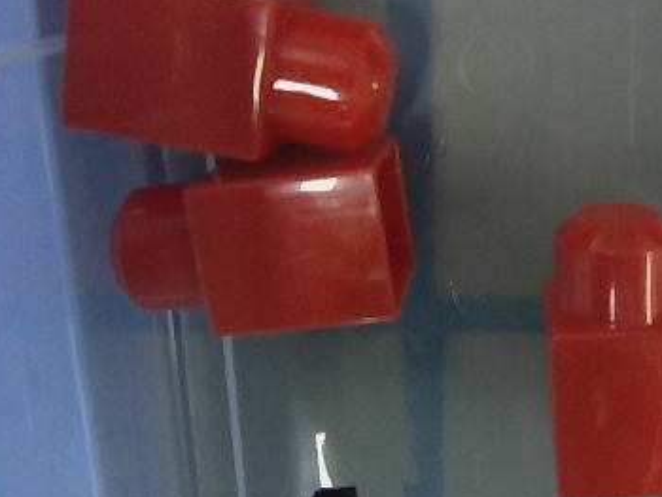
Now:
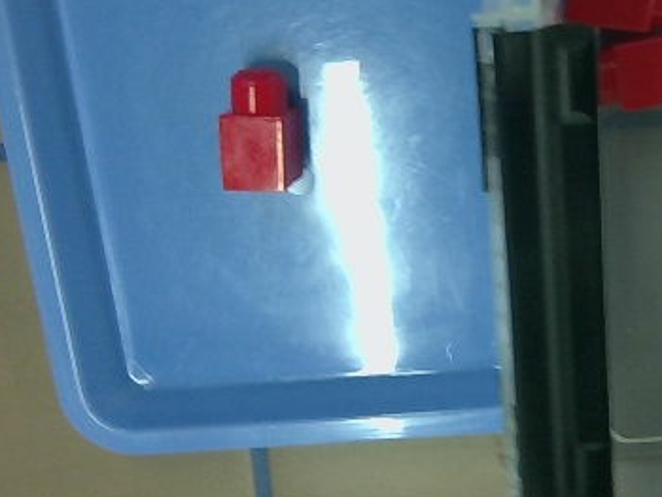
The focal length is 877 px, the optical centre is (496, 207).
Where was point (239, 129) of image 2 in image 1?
out of view
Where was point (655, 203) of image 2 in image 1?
[350, 470]
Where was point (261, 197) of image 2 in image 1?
out of view
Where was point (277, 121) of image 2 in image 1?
out of view
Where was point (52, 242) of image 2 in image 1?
out of view
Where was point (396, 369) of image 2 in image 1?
out of view
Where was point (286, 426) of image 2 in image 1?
out of view
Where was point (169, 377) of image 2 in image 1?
out of view
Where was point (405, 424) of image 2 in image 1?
out of view
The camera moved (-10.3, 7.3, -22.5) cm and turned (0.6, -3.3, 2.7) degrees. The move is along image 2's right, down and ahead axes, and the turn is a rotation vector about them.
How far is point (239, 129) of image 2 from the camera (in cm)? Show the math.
Same point in image 1: out of view, so can't triangulate
Depth by eye ≈ 41.2 cm
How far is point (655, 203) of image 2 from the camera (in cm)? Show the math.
Same point in image 1: (350, 470)
Lens distortion: small
Corrected for the turn = (350, 470) rotated by (-0.6, 3.3, -2.7) degrees = (414, 483)
Disparity in y = 483 − 203 = 280 px
Pixels from centre = 483 − 207 = 276 px
Depth = (focal length × move down − pixels from centre × move ahead) / disparity = (877 × 7.3 − 276 × (-22.5)) / 280 = (6402.1 − (-6210)) / 280 = 12612.1 / 280 = 45.0 cm
